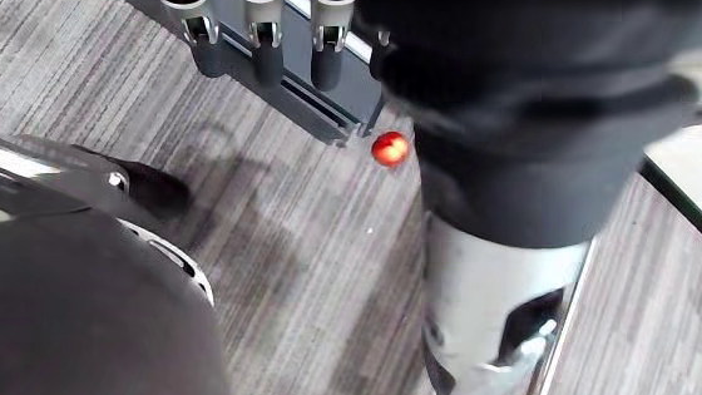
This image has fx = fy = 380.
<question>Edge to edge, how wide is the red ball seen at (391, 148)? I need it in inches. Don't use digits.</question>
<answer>two inches</answer>
